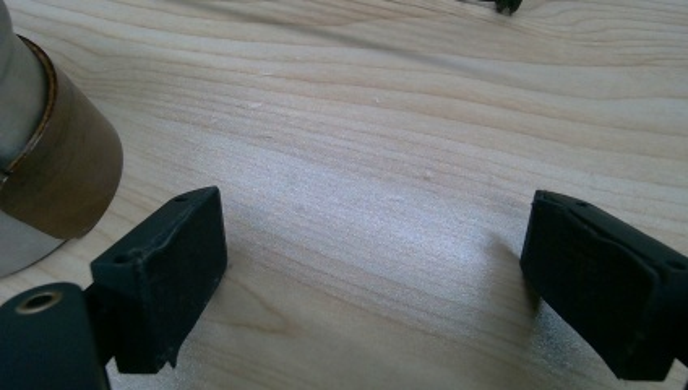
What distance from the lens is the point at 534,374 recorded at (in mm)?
88

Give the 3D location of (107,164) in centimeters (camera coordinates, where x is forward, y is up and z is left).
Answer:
(10.6, 0.9, 7.2)

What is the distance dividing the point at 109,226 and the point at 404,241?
8.8 centimetres

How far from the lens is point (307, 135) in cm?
11.9

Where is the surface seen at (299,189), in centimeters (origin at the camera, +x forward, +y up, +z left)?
(11.0, 0.2, 1.4)

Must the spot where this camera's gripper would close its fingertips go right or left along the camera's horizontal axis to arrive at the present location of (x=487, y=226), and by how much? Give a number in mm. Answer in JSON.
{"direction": "right", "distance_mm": 34}

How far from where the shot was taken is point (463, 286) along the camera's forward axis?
0.10 m

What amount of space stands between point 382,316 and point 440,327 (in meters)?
0.02

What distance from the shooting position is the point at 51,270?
0.10 meters

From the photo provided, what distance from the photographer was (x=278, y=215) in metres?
0.11

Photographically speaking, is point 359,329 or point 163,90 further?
point 163,90

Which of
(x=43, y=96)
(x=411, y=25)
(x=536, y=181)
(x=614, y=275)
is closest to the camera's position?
(x=614, y=275)

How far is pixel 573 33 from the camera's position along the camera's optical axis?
14.3 centimetres

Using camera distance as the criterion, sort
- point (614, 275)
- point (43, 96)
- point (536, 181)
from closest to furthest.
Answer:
point (614, 275)
point (43, 96)
point (536, 181)

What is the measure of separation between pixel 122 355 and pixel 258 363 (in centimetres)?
3.6

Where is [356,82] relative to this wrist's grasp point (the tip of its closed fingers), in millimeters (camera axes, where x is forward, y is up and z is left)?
(18, 48, 4)

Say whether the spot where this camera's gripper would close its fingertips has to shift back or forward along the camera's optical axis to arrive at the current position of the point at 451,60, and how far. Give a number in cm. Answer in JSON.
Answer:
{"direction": "forward", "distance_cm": 2.3}

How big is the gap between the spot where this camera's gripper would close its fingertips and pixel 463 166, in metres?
0.03

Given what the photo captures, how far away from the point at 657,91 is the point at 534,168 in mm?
63

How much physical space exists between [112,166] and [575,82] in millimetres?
163

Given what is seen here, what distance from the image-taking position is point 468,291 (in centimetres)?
9.7

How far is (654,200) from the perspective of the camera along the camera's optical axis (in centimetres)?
10.9

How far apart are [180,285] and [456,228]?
0.247 ft

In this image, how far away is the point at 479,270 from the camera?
0.10 metres

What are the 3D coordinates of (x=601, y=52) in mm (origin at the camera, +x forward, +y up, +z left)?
(138, 56, -101)

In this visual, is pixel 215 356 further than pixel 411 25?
No

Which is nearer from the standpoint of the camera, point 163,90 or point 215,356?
point 215,356
